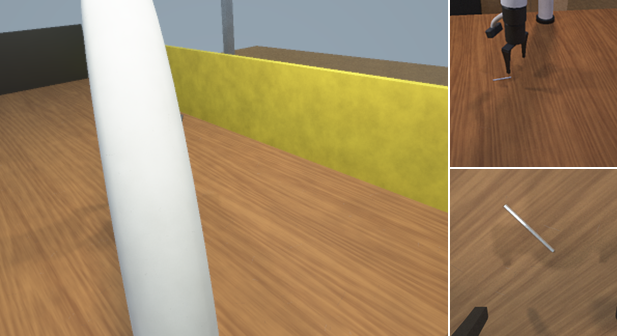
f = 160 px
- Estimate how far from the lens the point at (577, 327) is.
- 18.3 cm
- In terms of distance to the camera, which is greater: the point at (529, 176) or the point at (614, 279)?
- The point at (614, 279)
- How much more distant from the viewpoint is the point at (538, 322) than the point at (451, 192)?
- 3.3 cm
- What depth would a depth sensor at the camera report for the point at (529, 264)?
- 16.4 cm
